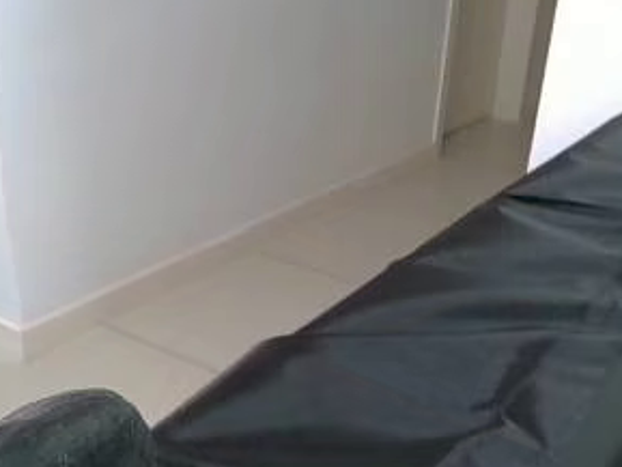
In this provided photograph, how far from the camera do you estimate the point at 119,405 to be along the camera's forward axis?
0.09 m

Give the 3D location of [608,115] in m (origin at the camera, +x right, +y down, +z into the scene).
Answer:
(0.281, -0.111, 0.834)

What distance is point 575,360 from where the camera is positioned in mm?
337

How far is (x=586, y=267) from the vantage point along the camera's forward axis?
41.5 centimetres

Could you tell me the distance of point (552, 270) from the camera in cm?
40.9

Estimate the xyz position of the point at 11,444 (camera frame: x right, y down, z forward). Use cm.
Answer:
(-2.7, 1.9, 7.7)

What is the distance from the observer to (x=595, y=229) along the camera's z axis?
1.528 feet

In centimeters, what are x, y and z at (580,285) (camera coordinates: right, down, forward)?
(12.4, 2.4, 39.7)

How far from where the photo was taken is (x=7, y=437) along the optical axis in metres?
0.08

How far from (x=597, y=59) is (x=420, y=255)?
0.50 m

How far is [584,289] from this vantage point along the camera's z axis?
393mm

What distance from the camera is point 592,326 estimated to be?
1.198 feet

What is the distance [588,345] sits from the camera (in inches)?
13.72
